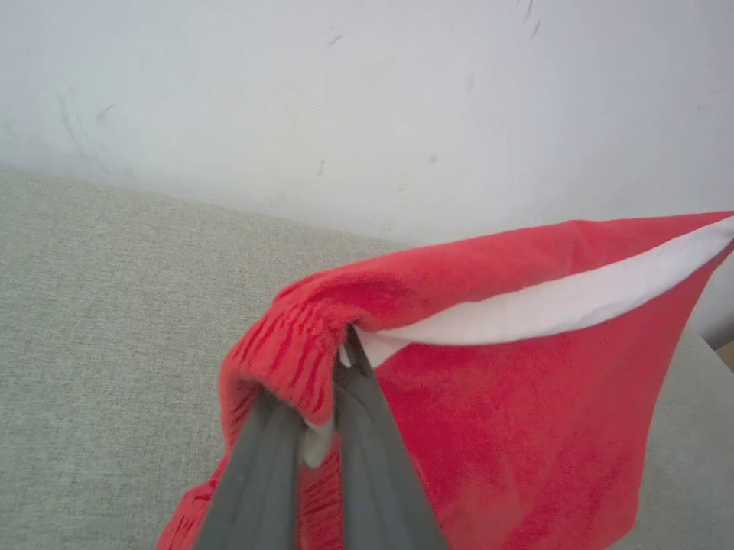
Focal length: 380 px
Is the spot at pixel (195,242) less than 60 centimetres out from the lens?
Yes.
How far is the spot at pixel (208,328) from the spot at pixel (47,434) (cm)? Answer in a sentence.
From the spot at pixel (208,328) to the spot at pixel (47,434) it is 9.0 centimetres.
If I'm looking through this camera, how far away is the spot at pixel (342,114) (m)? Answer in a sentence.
In camera coordinates, the spot at pixel (342,114) has a depth of 0.397 metres.
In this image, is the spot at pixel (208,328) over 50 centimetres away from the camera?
No.
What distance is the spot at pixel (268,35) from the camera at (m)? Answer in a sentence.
The camera is separated from the spot at pixel (268,35) by 0.329 metres.
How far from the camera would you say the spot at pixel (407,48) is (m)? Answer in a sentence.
The distance from the camera to the spot at pixel (407,48) is 0.358 metres.
